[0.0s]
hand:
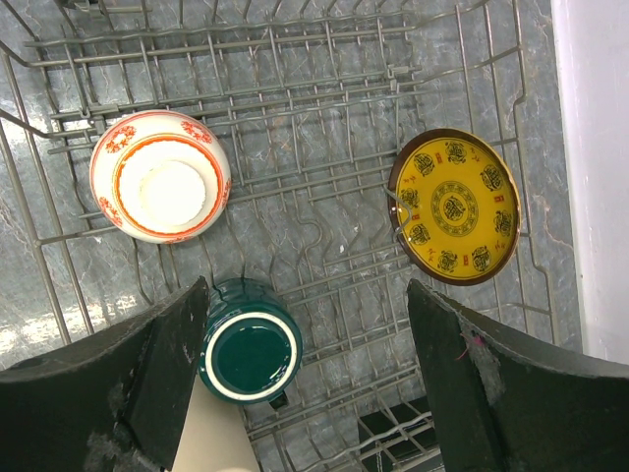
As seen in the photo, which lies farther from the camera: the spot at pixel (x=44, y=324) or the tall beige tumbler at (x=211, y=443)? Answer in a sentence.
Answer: The more distant is the spot at pixel (x=44, y=324).
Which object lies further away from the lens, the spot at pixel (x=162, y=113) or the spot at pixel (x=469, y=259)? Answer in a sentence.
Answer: The spot at pixel (x=469, y=259) is deeper.
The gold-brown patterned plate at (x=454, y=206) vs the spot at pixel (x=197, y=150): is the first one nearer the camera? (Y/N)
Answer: N
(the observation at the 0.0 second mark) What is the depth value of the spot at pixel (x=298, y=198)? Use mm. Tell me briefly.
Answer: Maybe 395 millimeters.
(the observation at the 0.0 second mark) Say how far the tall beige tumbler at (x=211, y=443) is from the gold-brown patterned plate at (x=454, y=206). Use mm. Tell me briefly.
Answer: Roughly 289 millimeters.
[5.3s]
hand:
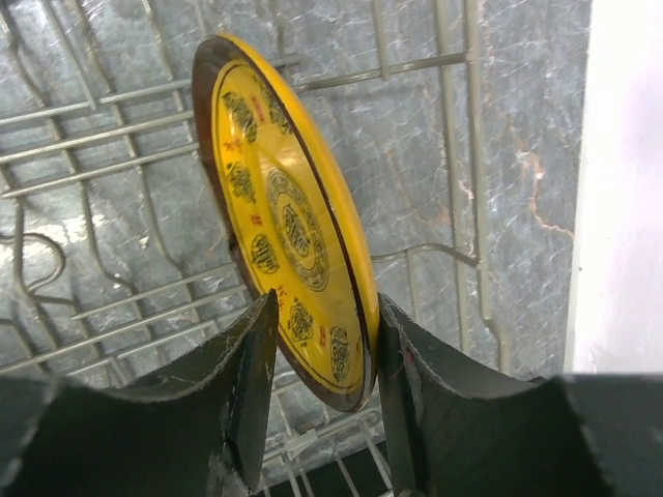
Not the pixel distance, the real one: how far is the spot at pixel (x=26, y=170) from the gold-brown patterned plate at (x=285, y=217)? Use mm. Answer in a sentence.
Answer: They're about 130 millimeters apart.
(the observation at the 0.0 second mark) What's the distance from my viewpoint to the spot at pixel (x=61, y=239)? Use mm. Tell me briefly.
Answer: Depth: 291 millimeters.
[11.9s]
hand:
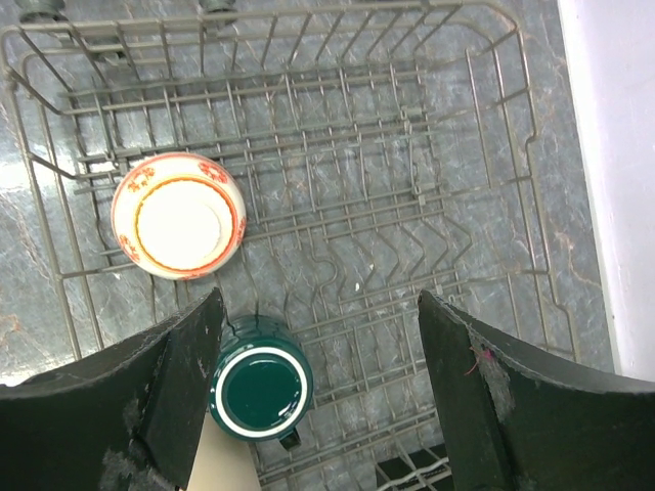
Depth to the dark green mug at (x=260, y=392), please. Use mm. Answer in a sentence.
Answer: The depth is 303 millimeters.
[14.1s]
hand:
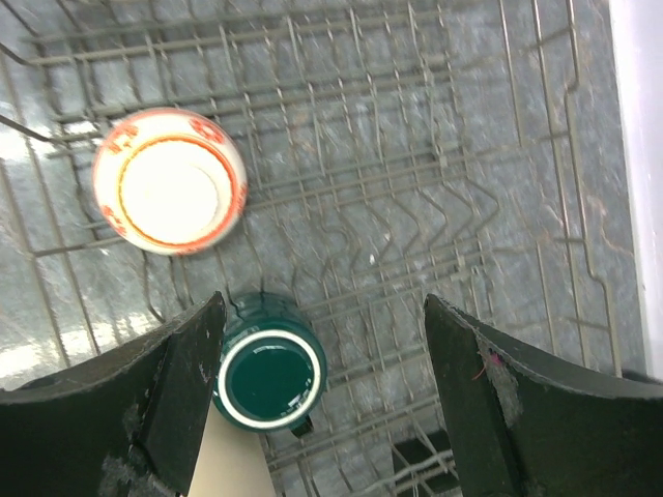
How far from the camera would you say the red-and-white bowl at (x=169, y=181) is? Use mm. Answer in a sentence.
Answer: It's roughly 265 millimeters from the lens.
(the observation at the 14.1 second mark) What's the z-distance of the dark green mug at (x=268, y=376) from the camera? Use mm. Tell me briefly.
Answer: Depth: 275 millimeters.
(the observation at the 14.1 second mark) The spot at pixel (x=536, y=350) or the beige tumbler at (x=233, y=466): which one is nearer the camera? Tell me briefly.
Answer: The spot at pixel (x=536, y=350), by the look of it.
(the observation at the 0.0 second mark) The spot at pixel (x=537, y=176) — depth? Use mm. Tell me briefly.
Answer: 505 millimeters from the camera.
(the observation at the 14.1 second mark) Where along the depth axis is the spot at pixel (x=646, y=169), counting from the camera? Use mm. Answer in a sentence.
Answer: It's 495 millimeters away.
